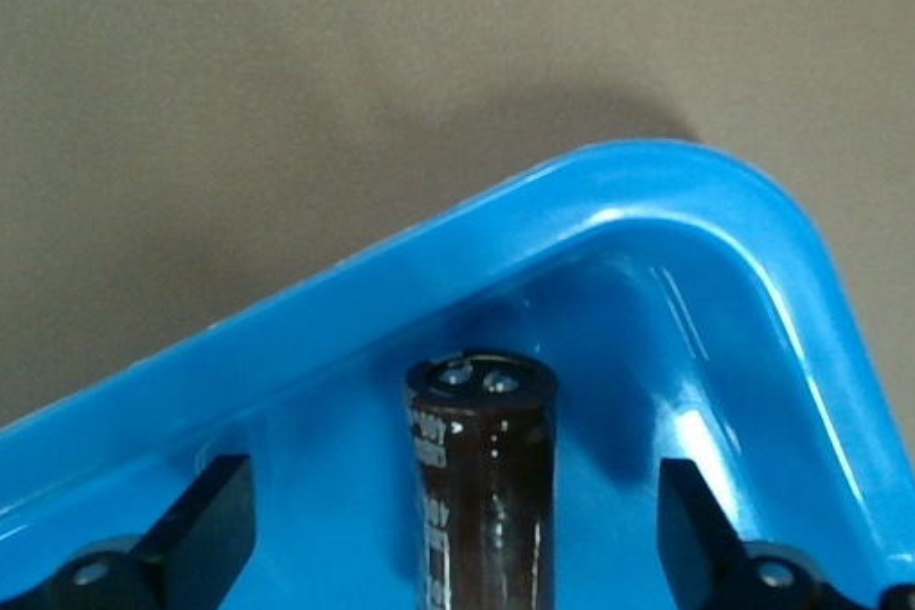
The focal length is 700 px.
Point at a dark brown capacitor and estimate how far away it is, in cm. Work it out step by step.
Pixel: (480, 405)
Endpoints: (419, 503), (552, 503)
Span in pixels = 552 - 419 = 133 px
Real span ≈ 2.5 cm
Depth = focal length * real span / span in pixels = 700 * 2.5 / 133 = 13.2 cm
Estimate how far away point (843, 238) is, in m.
0.15
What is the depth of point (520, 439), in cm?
12.3
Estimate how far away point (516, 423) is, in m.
0.12
